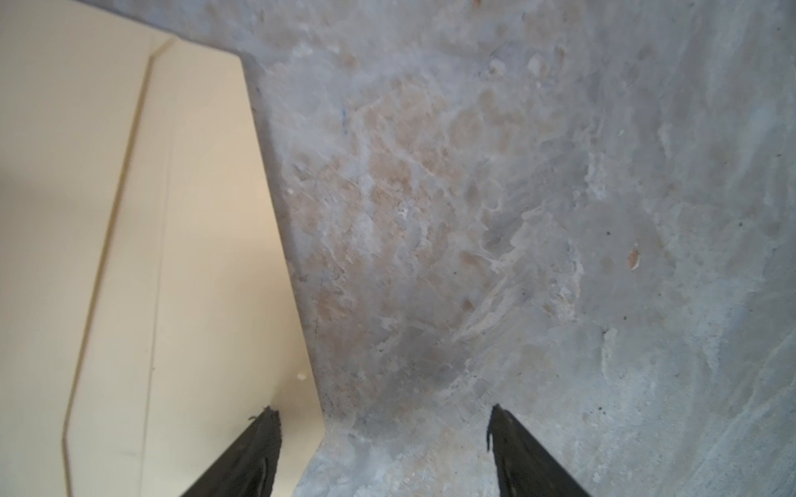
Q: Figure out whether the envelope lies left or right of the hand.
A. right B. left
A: B
